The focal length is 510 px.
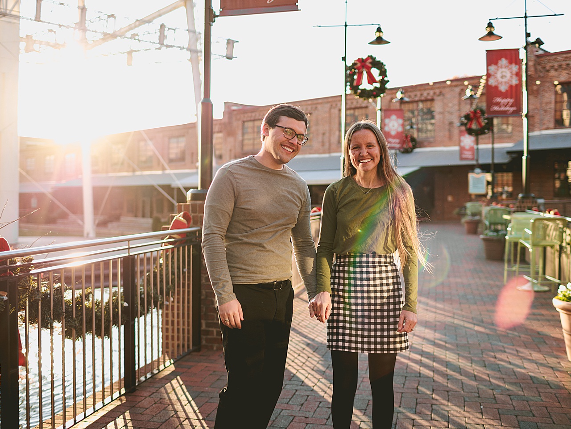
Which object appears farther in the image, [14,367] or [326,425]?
[326,425]

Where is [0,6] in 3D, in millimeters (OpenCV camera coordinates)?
(-8098, -5890, 14357)

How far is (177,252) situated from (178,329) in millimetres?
989

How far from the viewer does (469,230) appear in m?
21.5

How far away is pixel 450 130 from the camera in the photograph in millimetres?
30495

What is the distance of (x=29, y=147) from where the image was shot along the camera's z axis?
140 feet

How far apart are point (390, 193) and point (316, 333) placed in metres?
3.66

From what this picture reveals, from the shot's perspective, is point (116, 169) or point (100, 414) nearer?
point (100, 414)

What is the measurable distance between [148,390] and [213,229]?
7.44ft

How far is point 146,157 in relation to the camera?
137 ft

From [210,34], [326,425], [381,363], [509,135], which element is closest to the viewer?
[381,363]

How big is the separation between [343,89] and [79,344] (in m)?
9.22

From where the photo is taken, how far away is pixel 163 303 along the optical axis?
173 inches

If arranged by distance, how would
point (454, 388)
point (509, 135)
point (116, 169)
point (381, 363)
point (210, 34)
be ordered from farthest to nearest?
point (116, 169), point (509, 135), point (210, 34), point (454, 388), point (381, 363)

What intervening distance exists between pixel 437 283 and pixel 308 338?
480cm

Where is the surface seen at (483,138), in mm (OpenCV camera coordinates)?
(11625, -4471, 30116)

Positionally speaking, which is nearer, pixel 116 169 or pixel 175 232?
pixel 175 232

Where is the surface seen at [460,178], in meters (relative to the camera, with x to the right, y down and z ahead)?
(10.22, -2.07, 29.91)

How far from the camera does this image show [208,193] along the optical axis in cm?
244

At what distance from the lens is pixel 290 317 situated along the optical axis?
2661 mm

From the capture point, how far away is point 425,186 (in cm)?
3132

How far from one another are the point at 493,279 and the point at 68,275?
868 cm

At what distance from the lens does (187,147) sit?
129 ft
